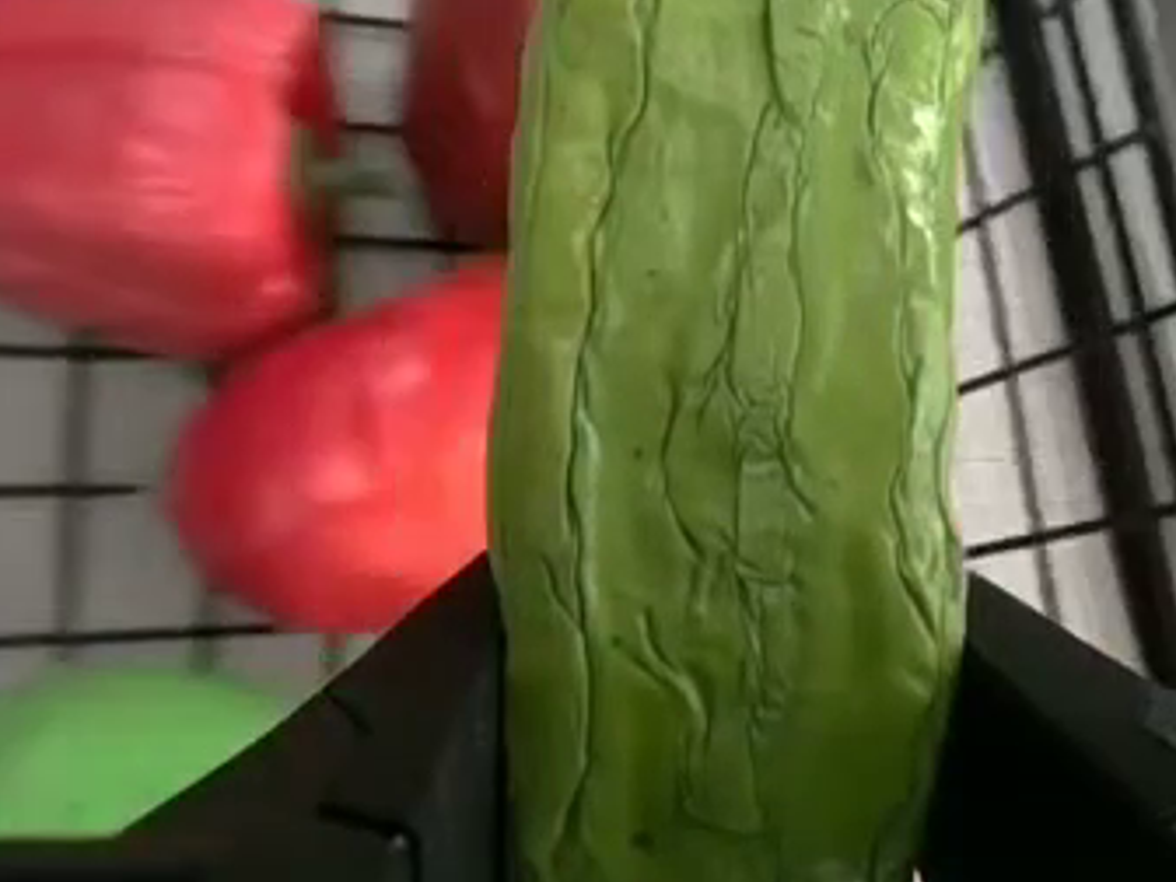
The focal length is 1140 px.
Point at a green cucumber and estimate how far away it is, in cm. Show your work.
Position in the image: (729, 320)
Edges: (496, 414), (954, 430)
Apparent size = √((954 - 496)² + (430 - 414)²) = 458 px
True size ≈ 3.3 cm
Distance from the camera = focal length × true size / apparent size = 1140 × 3.3 / 458 = 8.2 cm
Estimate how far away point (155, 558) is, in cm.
22.6
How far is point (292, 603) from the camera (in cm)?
19.1
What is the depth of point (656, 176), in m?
0.08
